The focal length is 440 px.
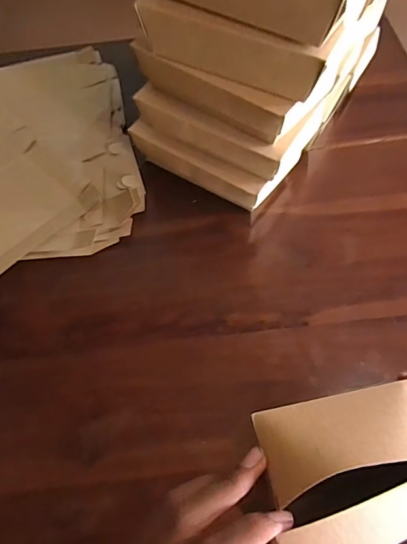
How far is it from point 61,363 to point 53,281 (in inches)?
3.84

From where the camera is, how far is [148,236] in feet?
1.741

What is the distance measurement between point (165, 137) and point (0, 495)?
0.416m

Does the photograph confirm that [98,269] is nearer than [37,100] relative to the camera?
Yes

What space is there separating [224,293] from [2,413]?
0.849ft

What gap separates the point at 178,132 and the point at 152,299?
19.6 cm

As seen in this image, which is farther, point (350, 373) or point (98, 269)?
point (98, 269)

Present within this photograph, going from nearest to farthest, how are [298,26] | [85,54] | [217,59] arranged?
[298,26] → [217,59] → [85,54]

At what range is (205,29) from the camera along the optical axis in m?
0.403

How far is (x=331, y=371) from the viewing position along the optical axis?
0.448 meters

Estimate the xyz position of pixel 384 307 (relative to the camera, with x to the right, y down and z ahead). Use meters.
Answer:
(0.199, 0.040, 0.486)

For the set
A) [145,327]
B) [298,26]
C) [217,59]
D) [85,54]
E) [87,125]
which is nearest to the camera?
[298,26]

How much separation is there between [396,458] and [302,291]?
10.88 inches

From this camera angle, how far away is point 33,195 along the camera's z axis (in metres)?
0.551

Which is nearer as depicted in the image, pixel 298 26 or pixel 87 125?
pixel 298 26

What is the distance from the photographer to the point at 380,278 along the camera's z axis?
19.57 inches

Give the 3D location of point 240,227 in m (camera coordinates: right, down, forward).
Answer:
(0.045, -0.054, 0.542)

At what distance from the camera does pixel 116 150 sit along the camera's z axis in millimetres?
589

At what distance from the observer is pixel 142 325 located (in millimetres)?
471

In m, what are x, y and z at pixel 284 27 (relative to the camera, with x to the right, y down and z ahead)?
(0.066, -0.198, 0.370)

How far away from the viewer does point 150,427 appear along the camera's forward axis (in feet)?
1.400

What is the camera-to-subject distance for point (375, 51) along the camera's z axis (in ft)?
2.147

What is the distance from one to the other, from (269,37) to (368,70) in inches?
14.86
